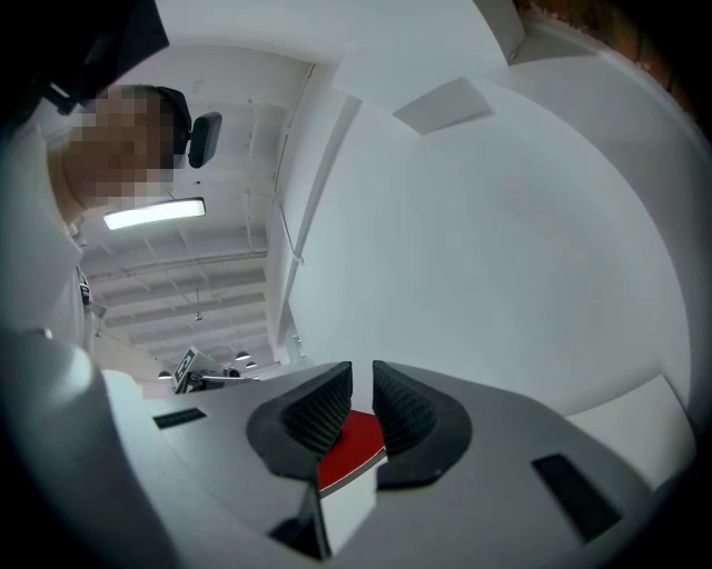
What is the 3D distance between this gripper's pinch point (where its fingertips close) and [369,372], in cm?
93.7

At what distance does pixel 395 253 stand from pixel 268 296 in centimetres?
376.4

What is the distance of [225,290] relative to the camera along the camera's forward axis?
347.6cm

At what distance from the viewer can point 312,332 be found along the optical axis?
66.06 inches

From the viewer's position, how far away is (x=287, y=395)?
2.49 inches

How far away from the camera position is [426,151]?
1.424ft

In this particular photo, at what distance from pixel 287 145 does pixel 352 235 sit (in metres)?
1.393

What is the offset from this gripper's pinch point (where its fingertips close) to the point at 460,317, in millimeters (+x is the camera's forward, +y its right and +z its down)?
(348, 317, 53)

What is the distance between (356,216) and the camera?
789 millimetres

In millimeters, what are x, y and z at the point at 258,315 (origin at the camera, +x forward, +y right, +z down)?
(5011, -3252, 1088)

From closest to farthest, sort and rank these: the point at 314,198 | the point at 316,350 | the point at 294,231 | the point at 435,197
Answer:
the point at 435,197 → the point at 314,198 → the point at 294,231 → the point at 316,350

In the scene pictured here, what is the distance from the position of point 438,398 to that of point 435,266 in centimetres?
50.2

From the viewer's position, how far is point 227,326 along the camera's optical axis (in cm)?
440.7

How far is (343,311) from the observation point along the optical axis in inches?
41.43

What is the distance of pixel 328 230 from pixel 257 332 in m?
6.233

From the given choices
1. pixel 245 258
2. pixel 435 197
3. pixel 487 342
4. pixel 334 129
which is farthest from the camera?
pixel 245 258

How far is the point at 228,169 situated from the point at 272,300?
2616 mm

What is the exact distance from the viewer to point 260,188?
5.719 feet

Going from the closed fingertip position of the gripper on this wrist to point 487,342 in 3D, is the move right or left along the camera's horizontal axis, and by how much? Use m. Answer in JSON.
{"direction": "right", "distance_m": 0.375}

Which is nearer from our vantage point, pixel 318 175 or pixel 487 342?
pixel 487 342

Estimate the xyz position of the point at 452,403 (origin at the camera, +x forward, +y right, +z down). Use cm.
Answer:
(5.5, 3.9, 5.0)

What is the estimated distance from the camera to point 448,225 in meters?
0.441

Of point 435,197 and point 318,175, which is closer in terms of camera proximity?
point 435,197

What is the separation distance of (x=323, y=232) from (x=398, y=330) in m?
0.801

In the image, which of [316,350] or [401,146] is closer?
[401,146]

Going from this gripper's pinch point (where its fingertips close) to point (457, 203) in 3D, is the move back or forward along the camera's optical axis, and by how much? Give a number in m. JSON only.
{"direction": "forward", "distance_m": 0.299}

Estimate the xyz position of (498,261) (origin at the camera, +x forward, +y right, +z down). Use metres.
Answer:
(0.345, 0.355, -0.051)
